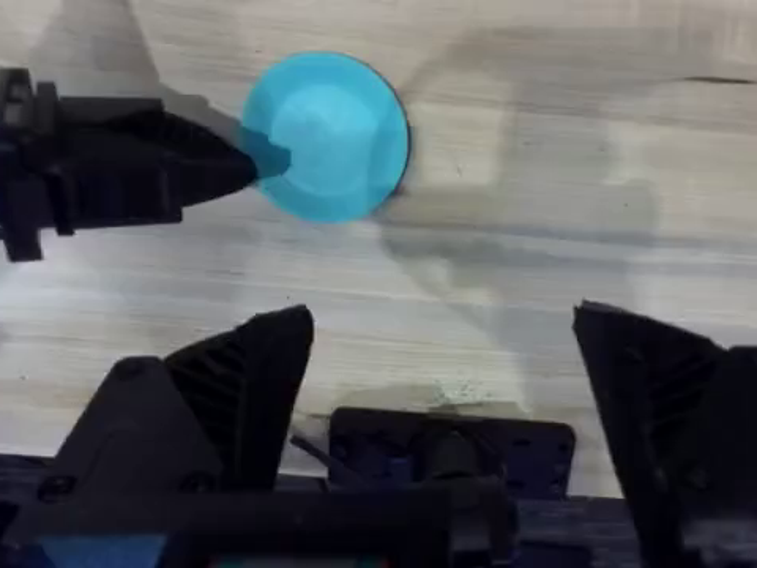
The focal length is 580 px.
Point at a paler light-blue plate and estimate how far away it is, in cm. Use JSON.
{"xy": [325, 109], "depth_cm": 39.2}
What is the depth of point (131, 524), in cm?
9.7
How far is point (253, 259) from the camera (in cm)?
42.9
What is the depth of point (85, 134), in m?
0.29
